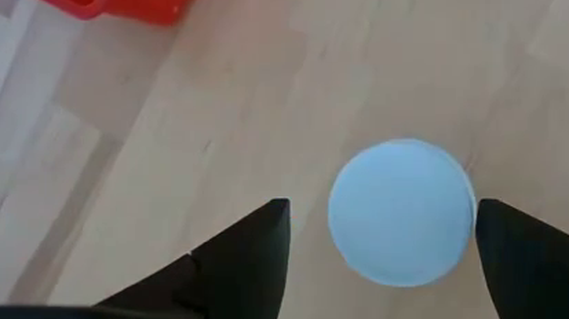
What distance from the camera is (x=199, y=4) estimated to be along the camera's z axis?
0.201m

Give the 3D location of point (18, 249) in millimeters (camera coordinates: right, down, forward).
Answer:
(-125, 43, 226)

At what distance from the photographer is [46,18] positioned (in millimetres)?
227

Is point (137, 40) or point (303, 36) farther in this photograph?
point (137, 40)

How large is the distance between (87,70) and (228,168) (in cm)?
8.6

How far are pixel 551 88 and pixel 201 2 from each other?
0.150m

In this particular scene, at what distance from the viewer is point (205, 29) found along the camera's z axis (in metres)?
0.200

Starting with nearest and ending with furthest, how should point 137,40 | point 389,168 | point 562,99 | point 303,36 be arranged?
1. point 389,168
2. point 562,99
3. point 303,36
4. point 137,40

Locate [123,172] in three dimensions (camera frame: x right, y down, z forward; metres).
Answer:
(-0.072, 0.006, 0.210)

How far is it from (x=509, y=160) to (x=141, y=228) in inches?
6.19

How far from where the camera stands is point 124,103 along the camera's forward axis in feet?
0.693

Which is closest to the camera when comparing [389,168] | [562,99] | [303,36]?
[389,168]

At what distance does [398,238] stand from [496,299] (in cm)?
2.3

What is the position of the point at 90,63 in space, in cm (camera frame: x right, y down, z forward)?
(-9.1, -4.5, 21.8)

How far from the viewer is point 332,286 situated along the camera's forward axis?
0.179 m

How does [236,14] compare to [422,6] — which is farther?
[236,14]

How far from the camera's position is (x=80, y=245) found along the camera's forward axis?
216 mm

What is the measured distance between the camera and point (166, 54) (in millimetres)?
206

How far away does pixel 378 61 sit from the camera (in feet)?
0.577

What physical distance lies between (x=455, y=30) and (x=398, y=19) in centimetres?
2.3

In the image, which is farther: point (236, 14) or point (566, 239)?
point (236, 14)

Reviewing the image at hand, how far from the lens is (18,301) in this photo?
22.5 centimetres

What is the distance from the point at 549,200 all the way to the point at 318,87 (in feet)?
0.322
